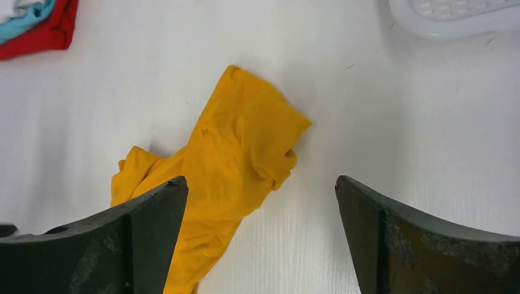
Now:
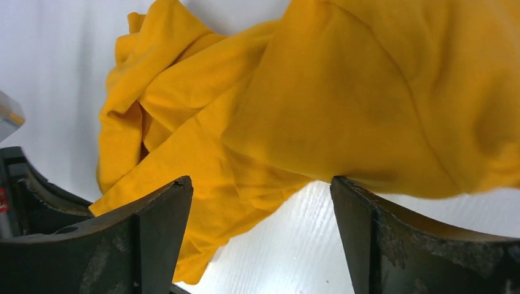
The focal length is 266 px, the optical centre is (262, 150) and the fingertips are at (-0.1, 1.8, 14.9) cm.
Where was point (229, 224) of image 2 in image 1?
[190, 273]
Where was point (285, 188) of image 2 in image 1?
[219, 234]
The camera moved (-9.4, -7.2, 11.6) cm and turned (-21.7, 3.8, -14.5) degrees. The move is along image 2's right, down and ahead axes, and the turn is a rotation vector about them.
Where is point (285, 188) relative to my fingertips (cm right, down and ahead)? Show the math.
In image 1: (219, 234)
Lens distortion: small
Corrected for the turn = (219, 234) rotated by (21.7, -3.8, 14.5) degrees = (196, 117)
Parallax in x = 196 - 285 = -89 px
Pixels from centre = 196 - 262 = -66 px
Depth = (focal length * move right - pixels from centre * move ahead) / parallax = (266 * (-9.4) - (-66) * 11.6) / (-89) = (-2500.4 - (-765.6)) / (-89) = -1734.8 / (-89) = 19.5 cm
Right of the camera = (x - centre x) * depth / focal length = (285 - 262) * 19.5 / 266 = 1.7 cm
Down from the camera = (y - centre y) * depth / focal length = (188 - 150) * 19.5 / 266 = 2.8 cm
From the fingertips = (right, down, depth) - fingertips = (1.7, 2.8, 19.5) - (-0.1, 1.8, 14.9) = (1.8, 1.0, 4.6) cm
Between the fingers? no
